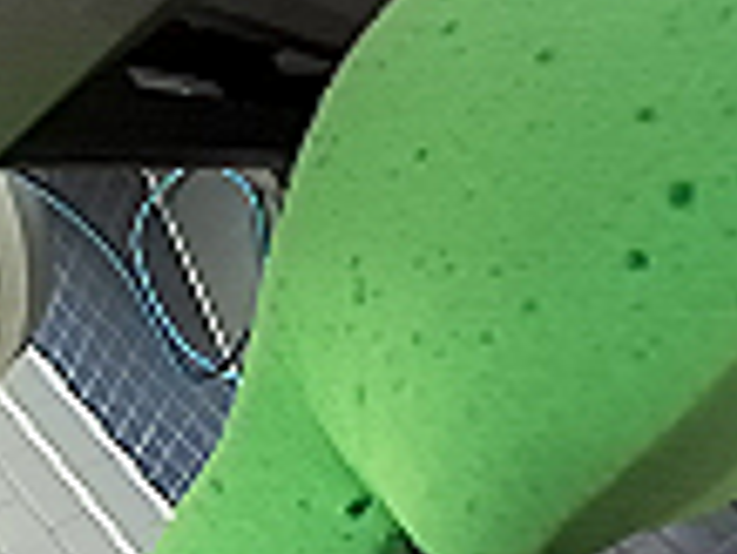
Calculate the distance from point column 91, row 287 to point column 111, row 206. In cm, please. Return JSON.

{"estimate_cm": 15.5}

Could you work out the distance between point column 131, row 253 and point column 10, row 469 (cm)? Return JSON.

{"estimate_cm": 39.8}

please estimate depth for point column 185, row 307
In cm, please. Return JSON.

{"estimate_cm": 91.6}

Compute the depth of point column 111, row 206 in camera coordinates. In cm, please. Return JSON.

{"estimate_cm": 96.3}

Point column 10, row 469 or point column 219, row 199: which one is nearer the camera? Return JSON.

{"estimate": "point column 219, row 199"}

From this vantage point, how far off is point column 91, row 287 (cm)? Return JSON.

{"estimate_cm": 101.2}

